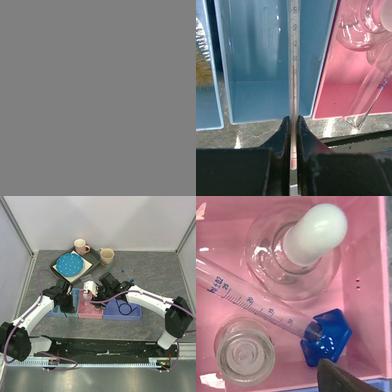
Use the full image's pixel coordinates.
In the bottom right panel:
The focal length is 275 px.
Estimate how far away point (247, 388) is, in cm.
21.0
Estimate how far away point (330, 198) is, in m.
0.212
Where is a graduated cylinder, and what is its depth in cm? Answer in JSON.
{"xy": [245, 303], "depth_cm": 20.3}
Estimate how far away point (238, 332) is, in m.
0.178
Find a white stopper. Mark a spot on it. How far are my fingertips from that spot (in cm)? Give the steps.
Where the fingertips would meet: at (254, 366), depth: about 14.9 cm
White stopper: at (312, 233), depth: about 15.7 cm
Forward = object depth - fingertip depth = 15.7 - 14.9 = 0.8 cm
Right of the fingertips: about 3.3 cm
Down from the fingertips: about -7.5 cm
Total distance = sqrt(forward^2 + right^2 + down^2) = sqrt(0.8^2 + 3.3^2 + (-7.5)^2) = 8.2 cm
